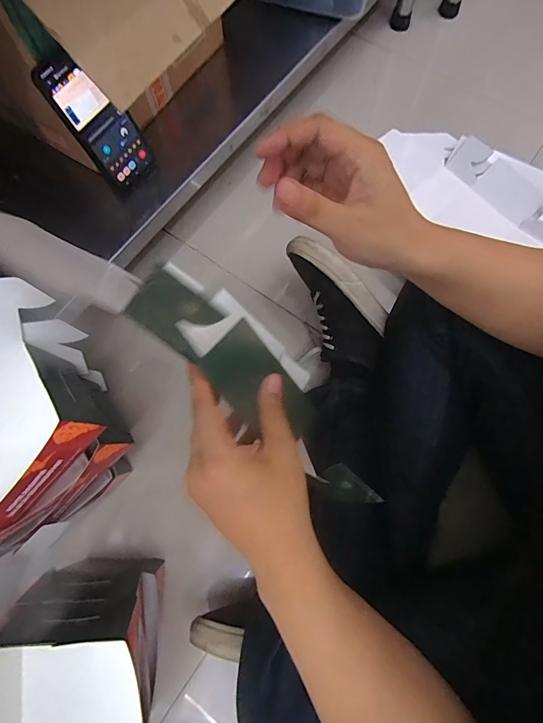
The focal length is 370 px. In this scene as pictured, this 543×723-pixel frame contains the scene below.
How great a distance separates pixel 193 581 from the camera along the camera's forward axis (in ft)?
1.655

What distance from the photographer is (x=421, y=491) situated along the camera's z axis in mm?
434

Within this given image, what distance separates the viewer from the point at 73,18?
0.339m

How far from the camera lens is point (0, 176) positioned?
1.723 ft

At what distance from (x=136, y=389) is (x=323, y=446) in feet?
0.990

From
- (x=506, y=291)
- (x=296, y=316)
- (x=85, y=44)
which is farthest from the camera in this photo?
(x=296, y=316)

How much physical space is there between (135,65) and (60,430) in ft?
1.234

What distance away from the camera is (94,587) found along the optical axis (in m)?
0.407

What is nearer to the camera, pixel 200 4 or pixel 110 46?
pixel 110 46

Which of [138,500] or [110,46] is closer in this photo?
[110,46]

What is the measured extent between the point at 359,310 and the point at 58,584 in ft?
1.598

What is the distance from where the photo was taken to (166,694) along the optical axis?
1.544 ft

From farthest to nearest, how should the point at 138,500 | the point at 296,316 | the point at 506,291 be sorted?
1. the point at 296,316
2. the point at 138,500
3. the point at 506,291

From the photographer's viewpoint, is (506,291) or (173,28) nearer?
(506,291)

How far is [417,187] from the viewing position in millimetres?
696

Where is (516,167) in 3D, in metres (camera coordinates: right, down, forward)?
(0.421, -0.334, 0.633)

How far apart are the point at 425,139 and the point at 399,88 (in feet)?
0.979

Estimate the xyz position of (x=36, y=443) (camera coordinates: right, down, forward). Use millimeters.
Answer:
(-308, 108, 482)

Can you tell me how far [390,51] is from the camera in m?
0.795

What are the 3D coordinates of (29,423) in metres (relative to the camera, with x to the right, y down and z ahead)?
(-0.321, 0.082, 0.488)

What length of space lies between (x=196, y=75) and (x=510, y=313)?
587 mm

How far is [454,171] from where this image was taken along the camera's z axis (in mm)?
668

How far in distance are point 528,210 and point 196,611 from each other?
2.691 feet
